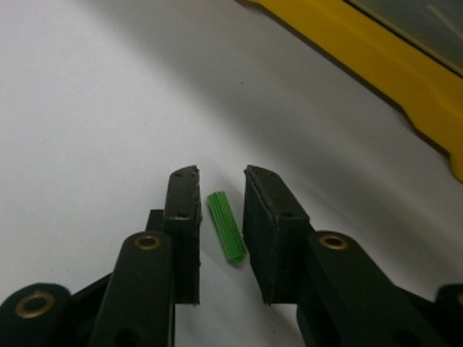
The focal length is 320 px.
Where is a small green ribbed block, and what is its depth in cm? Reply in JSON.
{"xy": [235, 249], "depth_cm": 10.5}
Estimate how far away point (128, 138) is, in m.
0.12
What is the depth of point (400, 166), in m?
0.12
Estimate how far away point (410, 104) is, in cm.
11.8
